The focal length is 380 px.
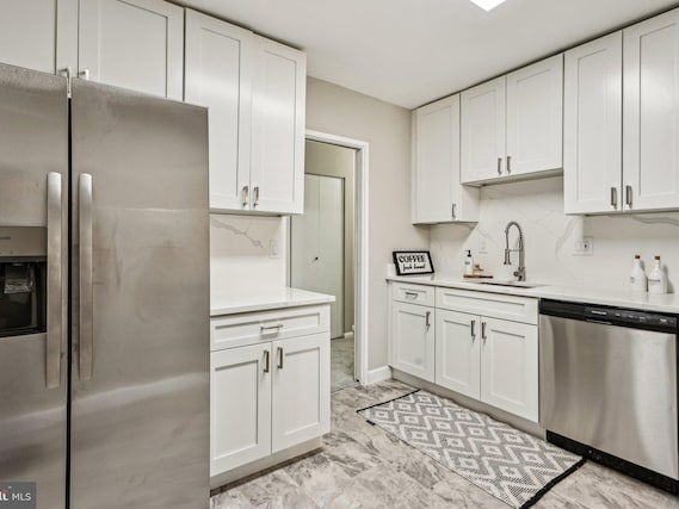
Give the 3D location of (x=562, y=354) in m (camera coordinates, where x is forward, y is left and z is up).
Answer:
(2.21, -1.30, -0.59)

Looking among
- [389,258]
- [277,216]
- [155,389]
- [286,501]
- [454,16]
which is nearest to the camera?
[155,389]

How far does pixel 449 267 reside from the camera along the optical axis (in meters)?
3.59

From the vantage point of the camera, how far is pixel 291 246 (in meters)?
4.21

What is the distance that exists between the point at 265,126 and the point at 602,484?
2.67 meters

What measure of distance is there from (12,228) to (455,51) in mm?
2615

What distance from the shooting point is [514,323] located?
2.45 meters

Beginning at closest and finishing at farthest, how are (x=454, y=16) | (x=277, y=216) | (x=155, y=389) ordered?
(x=155, y=389)
(x=454, y=16)
(x=277, y=216)

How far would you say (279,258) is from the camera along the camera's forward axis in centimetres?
272

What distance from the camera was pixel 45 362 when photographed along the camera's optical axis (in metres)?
1.24

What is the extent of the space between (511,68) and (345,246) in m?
2.61

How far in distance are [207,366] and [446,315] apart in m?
1.90

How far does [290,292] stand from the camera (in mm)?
2424

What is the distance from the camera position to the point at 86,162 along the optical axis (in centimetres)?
131

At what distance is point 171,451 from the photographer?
151 centimetres

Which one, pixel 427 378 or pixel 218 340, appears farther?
pixel 427 378

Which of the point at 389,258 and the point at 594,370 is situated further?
the point at 389,258

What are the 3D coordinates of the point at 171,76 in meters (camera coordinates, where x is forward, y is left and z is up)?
(1.96, 0.88, 0.93)

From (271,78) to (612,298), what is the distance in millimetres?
2357

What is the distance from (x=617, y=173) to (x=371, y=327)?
2070 millimetres

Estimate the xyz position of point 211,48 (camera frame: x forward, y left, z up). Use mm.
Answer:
(2086, 713, 1151)

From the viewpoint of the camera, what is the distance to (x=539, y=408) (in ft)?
7.65

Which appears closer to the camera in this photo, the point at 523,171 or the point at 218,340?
the point at 218,340
